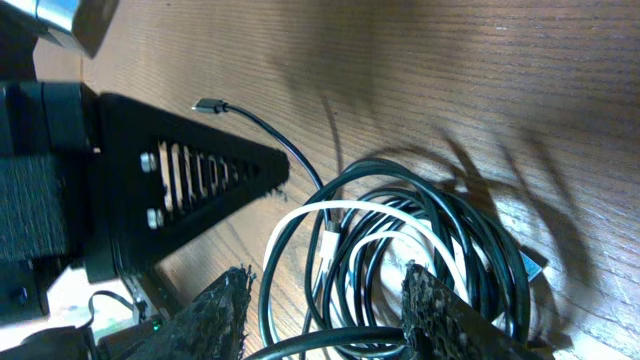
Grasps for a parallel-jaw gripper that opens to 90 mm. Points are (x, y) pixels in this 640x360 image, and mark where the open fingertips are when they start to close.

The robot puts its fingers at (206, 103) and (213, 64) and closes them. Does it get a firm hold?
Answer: No

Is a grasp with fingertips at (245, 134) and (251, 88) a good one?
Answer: Yes

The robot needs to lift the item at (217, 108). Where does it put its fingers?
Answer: [[244, 126], [248, 97]]

